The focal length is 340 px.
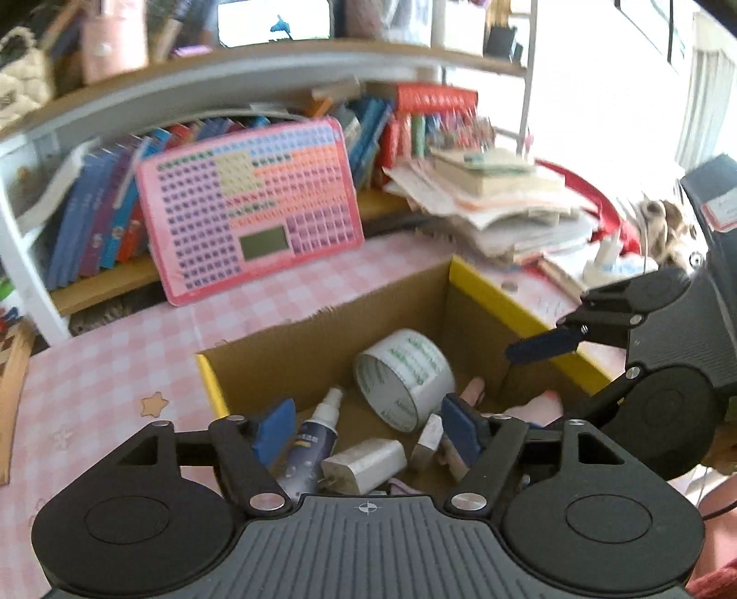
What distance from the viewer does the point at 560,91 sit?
949 mm

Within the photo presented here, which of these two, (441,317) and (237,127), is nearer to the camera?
(441,317)

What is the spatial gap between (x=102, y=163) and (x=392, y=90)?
530mm

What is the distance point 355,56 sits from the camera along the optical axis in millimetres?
470

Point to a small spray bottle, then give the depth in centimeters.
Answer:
(318, 433), 26.9 centimeters

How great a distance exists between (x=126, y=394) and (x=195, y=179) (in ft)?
0.972

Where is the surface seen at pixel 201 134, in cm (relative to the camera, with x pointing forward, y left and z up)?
(41.3, 25.0, 27.3)

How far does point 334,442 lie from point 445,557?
0.790 feet

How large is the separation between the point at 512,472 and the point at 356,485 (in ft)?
0.594

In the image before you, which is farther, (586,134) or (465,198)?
(586,134)

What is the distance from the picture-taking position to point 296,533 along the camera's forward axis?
2.03 inches

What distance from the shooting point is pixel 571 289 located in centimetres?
47.0

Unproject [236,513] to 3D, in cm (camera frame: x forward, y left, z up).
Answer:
(5.6, 2.6, -3.9)

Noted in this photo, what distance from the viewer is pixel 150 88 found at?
0.351 metres

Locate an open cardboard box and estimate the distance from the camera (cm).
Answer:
(323, 337), 27.6 cm

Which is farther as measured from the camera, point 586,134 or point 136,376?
point 586,134

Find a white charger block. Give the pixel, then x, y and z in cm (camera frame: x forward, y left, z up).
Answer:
[369,463], at (23.3, 0.0, -10.5)

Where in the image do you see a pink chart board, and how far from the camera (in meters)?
(249, 208), 0.454 meters

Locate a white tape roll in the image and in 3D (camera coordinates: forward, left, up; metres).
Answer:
(406,378), at (0.257, -0.028, -0.046)

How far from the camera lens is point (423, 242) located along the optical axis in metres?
0.579

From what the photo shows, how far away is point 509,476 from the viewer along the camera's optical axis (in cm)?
6.8

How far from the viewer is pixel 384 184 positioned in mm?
616
